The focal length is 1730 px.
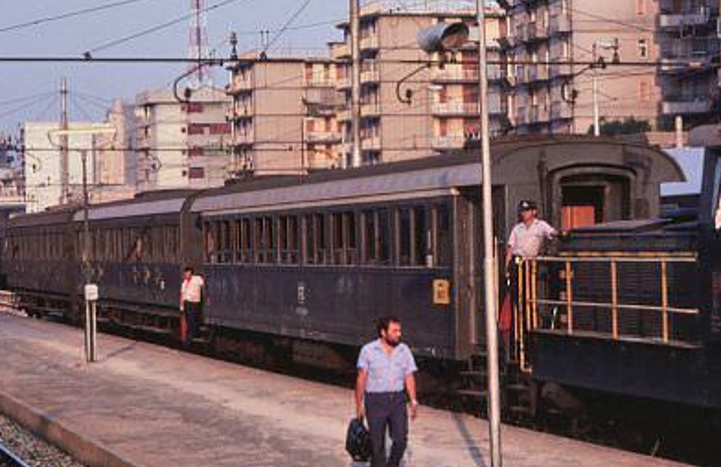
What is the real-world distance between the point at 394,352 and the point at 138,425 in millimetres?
7835

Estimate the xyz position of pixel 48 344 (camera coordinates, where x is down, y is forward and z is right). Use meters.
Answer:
(2.68, 42.56, -7.48)

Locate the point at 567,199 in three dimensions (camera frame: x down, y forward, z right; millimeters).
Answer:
(-447, 22692, 2722)

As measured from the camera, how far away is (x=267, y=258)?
1267 inches

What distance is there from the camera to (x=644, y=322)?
1788 cm

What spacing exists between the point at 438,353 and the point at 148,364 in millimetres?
12442

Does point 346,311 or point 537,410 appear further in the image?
point 346,311

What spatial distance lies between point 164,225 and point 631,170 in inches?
780

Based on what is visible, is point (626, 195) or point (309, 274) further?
point (309, 274)

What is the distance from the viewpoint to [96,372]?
108 feet

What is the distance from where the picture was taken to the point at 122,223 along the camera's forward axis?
4545 centimetres

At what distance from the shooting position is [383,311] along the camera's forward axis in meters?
25.5

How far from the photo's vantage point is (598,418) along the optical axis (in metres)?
20.1

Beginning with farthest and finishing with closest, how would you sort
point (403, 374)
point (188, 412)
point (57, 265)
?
1. point (57, 265)
2. point (188, 412)
3. point (403, 374)

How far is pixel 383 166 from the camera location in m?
26.6

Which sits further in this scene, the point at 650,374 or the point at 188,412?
the point at 188,412

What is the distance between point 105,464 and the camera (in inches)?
803

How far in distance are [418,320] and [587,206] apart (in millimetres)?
3038

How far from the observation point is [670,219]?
1773 cm

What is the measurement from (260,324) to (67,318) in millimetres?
23898

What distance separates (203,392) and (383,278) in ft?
13.3

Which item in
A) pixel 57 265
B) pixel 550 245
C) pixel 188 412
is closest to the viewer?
pixel 550 245

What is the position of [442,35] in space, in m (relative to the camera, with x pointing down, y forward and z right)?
(-2.00, 17.49, 0.83)
